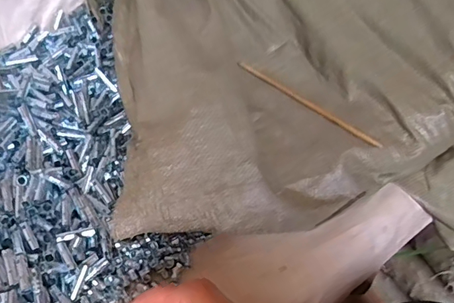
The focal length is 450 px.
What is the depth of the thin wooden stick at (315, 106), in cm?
56.6
